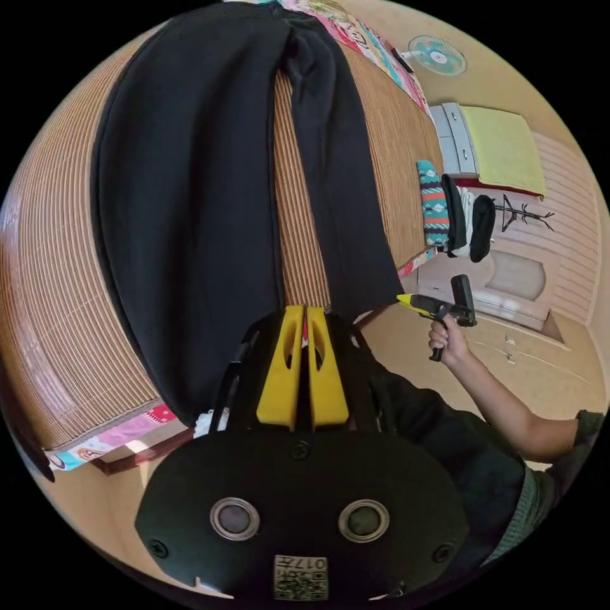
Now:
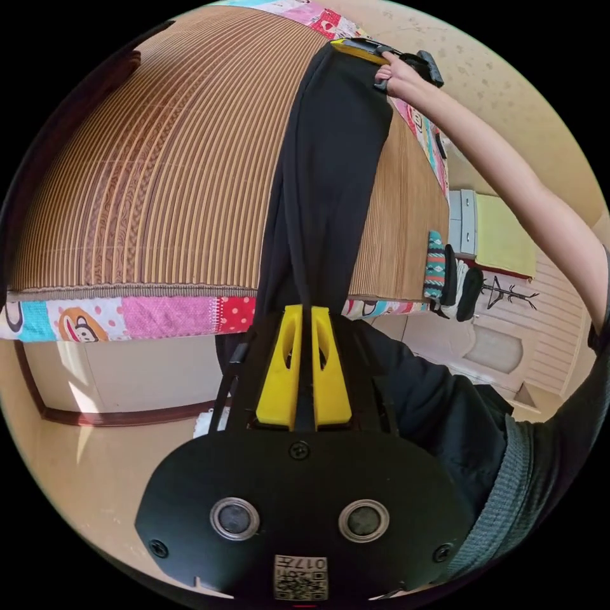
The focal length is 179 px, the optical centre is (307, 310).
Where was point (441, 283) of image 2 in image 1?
[446, 225]
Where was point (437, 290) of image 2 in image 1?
[442, 235]
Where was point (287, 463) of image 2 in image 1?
on the gripper
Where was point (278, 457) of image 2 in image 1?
on the gripper
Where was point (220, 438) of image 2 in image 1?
on the gripper
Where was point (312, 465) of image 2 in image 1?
on the gripper
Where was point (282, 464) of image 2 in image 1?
on the gripper
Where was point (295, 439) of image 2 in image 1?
on the gripper
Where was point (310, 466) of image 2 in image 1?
on the gripper
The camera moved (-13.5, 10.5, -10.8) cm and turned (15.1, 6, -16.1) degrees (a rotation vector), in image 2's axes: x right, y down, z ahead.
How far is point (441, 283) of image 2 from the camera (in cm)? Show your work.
In image 1: (446, 225)
Lens distortion: too large to triangulate
Depth by eye ≈ 69.4 cm
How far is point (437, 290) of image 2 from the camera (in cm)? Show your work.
In image 1: (442, 235)
Lens distortion: too large to triangulate
Depth by eye ≈ 70.6 cm
